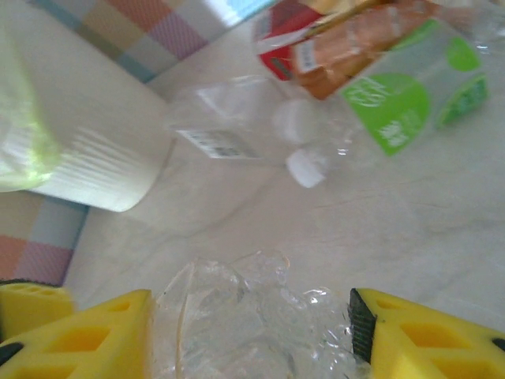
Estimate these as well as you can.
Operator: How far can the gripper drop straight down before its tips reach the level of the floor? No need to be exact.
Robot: Around 155 mm
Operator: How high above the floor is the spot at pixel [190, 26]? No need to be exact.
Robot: Around 40 mm
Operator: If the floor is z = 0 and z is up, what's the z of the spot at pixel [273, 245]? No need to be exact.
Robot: Around 0 mm
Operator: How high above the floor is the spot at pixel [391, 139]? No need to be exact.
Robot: Around 36 mm
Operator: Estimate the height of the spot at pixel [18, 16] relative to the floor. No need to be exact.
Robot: Around 237 mm
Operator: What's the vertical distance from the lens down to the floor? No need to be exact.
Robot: Around 230 mm
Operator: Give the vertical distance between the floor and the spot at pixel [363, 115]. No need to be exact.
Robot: Around 57 mm
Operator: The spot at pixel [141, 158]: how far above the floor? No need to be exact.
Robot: Around 42 mm
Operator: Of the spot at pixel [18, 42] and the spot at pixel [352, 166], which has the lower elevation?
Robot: The spot at pixel [352, 166]
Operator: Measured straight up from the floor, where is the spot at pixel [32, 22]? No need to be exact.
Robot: Around 224 mm
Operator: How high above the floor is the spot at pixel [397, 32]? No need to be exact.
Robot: Around 46 mm
